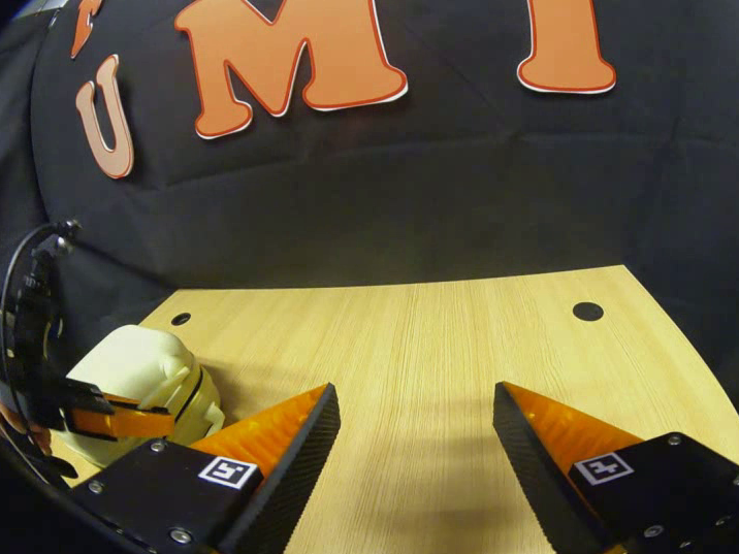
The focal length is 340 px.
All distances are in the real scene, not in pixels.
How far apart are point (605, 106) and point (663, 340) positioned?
1.420ft

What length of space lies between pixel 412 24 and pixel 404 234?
1.204ft

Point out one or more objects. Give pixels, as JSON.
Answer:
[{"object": "suitcase", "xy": [142, 372]}]

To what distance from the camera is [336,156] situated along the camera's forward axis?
1.485 feet

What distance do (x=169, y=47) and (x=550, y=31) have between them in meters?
0.607

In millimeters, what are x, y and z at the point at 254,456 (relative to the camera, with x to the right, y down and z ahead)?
(-44, 75, 99)

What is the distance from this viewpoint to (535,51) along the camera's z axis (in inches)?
11.01

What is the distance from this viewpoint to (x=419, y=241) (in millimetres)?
538

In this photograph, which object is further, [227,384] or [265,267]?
[265,267]

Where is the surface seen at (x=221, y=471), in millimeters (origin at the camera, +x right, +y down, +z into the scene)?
(-49, 71, 79)

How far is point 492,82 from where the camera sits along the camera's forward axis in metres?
0.328

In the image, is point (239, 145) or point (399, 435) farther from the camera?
point (239, 145)

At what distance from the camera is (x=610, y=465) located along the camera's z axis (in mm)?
64

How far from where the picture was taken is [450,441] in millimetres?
360

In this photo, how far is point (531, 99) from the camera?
0.332 meters

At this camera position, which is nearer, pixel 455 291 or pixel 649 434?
pixel 649 434

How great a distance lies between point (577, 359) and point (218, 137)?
2.302ft

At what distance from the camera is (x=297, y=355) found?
1.821 ft
